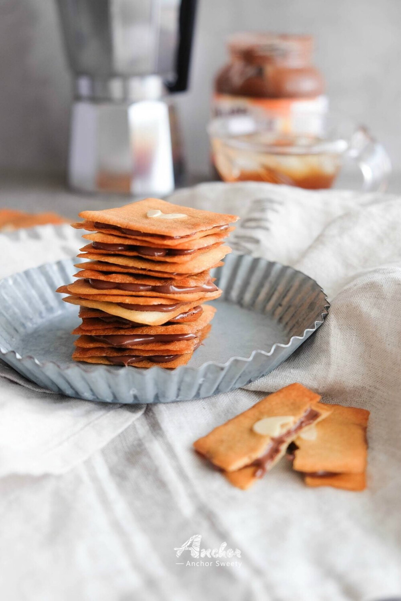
**Question:** How much depth separates the broken cookie piece @ (261, 434) from the jar label @ (268, 107)?
**Answer:** Roughly 12.1 in

**Question:** Please report the distance between the lens and the glass jar of chocolate spread @ (268, 77).
**Answer:** Roughly 26.5 in

**Question:** What's the depth to the point at (140, 54)?
**Answer:** Roughly 26.0 in

**Question:** Guess how far the golden brown cookie @ (160, 222) is from the lens.
**Answer:** Roughly 16.2 in

**Question:** Compare the depth of the point at (45, 295) and the point at (14, 403); which is closer to the camera?
**Answer:** The point at (14, 403)

